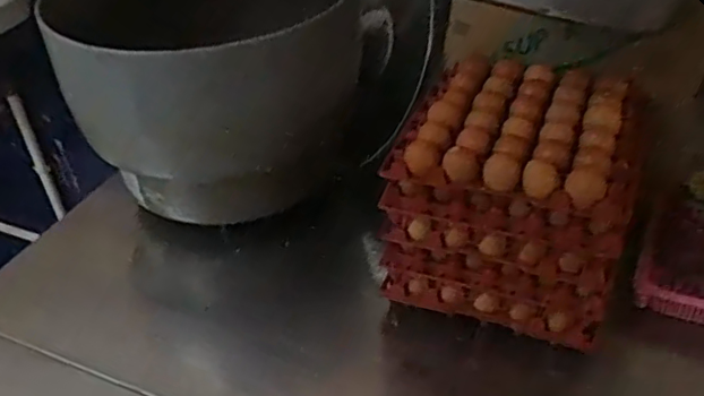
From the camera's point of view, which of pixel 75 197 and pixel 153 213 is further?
pixel 75 197

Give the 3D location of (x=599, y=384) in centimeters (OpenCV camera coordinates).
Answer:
(32.0, 24.1, 90.6)

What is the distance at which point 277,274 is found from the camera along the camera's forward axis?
1.180 meters

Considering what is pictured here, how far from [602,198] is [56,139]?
1700mm

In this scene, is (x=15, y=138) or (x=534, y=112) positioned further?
(x=15, y=138)

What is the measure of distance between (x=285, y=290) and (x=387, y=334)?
26.1 cm

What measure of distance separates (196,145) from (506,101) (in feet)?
1.494

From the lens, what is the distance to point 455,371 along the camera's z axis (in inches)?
38.19

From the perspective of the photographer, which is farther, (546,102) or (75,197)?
(75,197)

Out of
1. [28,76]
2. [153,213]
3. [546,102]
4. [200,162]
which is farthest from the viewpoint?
[28,76]

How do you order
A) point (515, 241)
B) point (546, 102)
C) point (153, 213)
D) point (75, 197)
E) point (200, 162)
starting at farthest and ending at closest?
point (75, 197) > point (153, 213) > point (200, 162) > point (546, 102) > point (515, 241)

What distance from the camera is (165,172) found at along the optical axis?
1048 mm

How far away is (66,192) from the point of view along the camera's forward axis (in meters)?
2.203

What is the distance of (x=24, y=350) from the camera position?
3.218ft

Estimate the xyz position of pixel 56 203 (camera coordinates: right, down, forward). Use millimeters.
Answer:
(-935, 16, 2207)

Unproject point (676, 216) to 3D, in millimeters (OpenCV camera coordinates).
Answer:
(437, 25, 943)

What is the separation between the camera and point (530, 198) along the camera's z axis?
0.819m

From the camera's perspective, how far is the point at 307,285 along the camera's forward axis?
118.5cm

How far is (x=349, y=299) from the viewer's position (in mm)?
1189

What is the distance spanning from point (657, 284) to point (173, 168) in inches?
27.99

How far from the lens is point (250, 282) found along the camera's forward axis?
1.188 metres

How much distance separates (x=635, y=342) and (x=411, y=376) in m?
0.304

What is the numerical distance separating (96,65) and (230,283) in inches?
17.03
